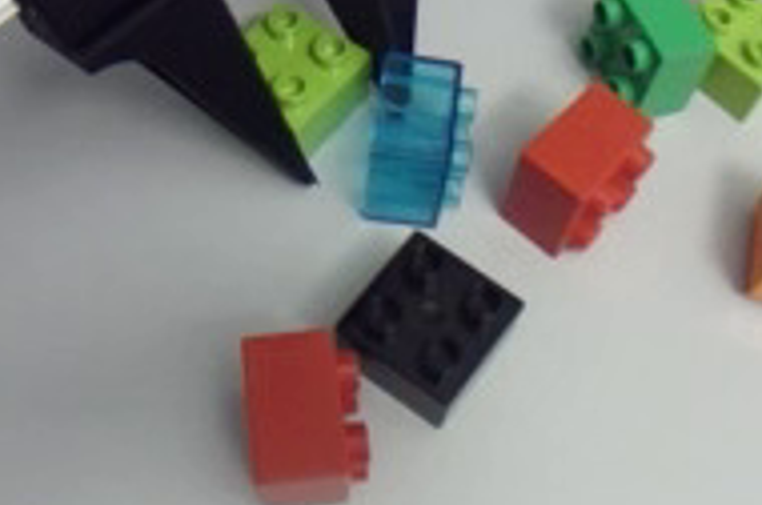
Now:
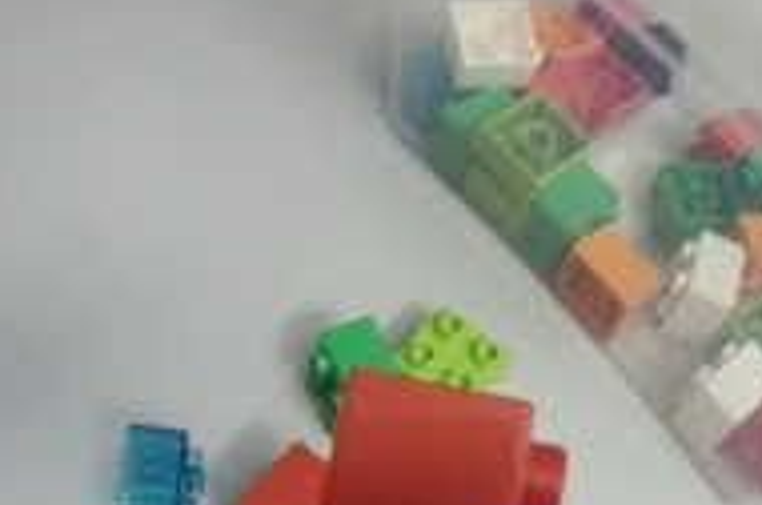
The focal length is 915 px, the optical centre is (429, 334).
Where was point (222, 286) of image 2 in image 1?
out of view
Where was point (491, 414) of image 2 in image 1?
moved
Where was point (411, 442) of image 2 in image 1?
moved
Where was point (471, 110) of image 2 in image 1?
out of view
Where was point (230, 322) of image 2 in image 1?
out of view
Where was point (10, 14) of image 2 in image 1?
out of view
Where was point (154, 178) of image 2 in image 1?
out of view
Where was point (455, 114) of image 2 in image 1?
out of view
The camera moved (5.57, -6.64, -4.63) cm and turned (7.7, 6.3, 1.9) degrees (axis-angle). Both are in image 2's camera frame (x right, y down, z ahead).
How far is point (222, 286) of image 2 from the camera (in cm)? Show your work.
Match in image 1: out of view, so can't triangulate
Estimated depth ≈ 33.5 cm
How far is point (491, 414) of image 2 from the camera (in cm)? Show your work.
Match in image 1: it moved, so can't triangulate
Estimated depth ≈ 8.8 cm
